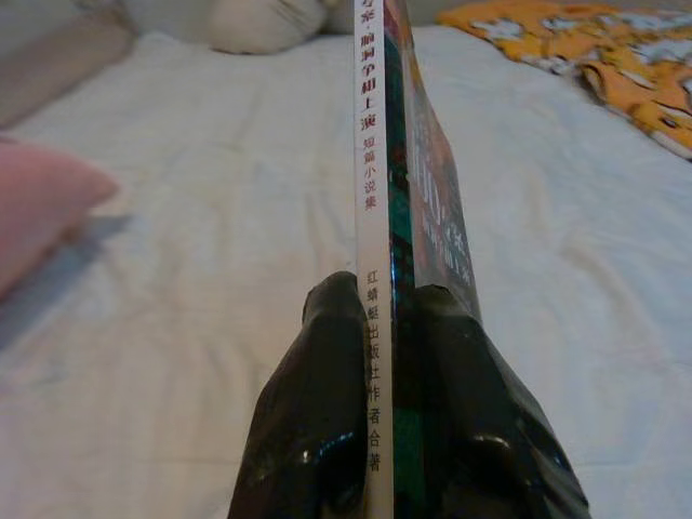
* **point-to-point distance pixel column 374, row 376–pixel column 551, row 80 (centimetres):** 69.7
* **spatial distance pixel column 597, row 424 to pixel column 585, row 167 (centimetres):** 29.7
* **distance from camera to pixel column 603, row 198 (centimetres):** 38.4
* **viewer distance to pixel column 585, row 167 (centimetres):** 43.0
* **pixel column 551, row 80 z-depth (centimetres):** 64.0
* **farther of pixel column 374, row 376 and pixel column 668, row 271:** pixel column 668, row 271
* **depth to pixel column 597, row 424 (centimetres):** 21.5
* **pixel column 127, row 436 observed depth (centimetres):** 21.2
